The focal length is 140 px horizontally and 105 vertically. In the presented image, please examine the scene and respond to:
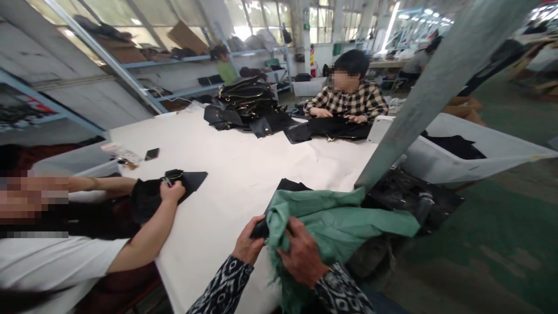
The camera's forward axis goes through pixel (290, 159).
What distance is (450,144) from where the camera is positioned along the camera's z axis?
3.604ft

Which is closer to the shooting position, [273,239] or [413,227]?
[273,239]

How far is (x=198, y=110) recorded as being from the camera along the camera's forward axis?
1.757m

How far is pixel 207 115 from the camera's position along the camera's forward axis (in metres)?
1.195

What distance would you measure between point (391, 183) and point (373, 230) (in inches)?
18.14

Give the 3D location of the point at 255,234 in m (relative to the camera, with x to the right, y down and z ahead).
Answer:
(-0.084, 0.236, 0.321)

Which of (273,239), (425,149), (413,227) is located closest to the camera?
(273,239)

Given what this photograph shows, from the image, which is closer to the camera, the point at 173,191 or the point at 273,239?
the point at 273,239

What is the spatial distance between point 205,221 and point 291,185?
0.426 meters

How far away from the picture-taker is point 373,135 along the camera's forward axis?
34.7cm

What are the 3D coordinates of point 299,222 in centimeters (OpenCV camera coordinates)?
(1.8, 19.2, 31.2)

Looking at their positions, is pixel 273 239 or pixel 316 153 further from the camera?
pixel 316 153

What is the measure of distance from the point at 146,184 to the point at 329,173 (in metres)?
0.831

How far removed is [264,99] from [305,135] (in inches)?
17.80

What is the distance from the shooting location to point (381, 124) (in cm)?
30.8

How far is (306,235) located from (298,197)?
0.107 m

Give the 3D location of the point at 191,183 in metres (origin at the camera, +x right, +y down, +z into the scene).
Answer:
(-0.509, 0.160, 0.692)

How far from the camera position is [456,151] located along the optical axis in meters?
1.098

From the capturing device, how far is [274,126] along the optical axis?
40.53 inches

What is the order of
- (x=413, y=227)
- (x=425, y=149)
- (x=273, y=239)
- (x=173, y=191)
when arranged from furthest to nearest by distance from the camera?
(x=425, y=149) → (x=173, y=191) → (x=413, y=227) → (x=273, y=239)

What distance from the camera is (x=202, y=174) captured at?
0.741 metres

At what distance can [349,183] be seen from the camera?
573 mm

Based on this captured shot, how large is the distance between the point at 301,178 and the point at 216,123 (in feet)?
3.634
